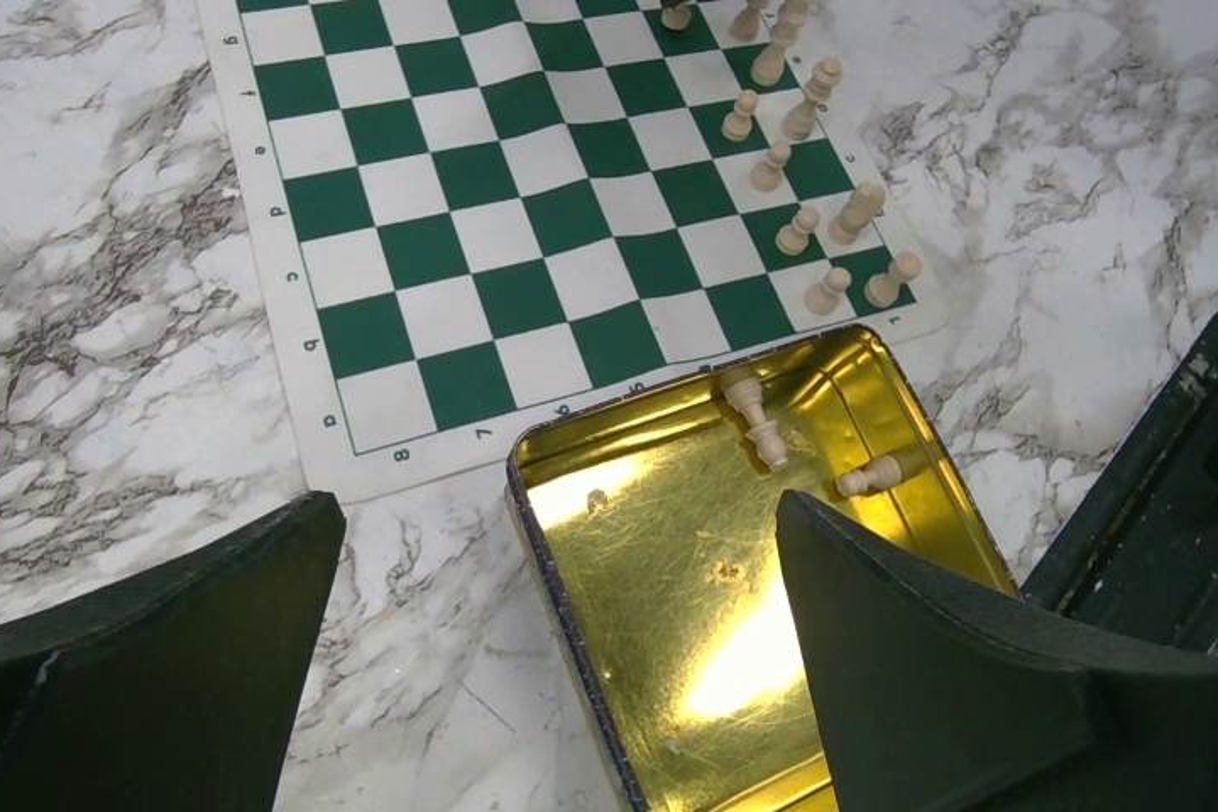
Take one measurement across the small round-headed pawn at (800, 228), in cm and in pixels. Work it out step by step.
Actual span ≈ 2.7 cm
Opposite edges: (782, 253), (815, 209)
Span in pixels = √((815 - 782)² + (253 - 209)²) = 55 px
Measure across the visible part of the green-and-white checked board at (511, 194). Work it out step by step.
Actual span ≈ 32.8 cm
Opposite edges: (257, 255), (839, 116)
Span in pixels = √((839 - 257)² + (255 - 116)²) = 598 px
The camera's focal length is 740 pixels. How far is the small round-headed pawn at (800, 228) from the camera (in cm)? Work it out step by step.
Depth = focal length · actual span / span in pixels = 740 · 2.7 / 55 = 36.3 cm
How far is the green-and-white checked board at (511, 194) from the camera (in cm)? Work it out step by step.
Depth = focal length · actual span / span in pixels = 740 · 32.8 / 598 = 40.6 cm
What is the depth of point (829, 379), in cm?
35.0
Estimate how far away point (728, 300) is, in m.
0.372
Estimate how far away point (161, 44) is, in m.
0.377
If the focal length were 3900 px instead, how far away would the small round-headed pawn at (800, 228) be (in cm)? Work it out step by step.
Depth = focal length · actual span / span in pixels = 3900 · 2.7 / 55 = 191.5 cm
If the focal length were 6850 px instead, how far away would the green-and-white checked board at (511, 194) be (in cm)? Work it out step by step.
Depth = focal length · actual span / span in pixels = 6850 · 32.8 / 598 = 375.7 cm
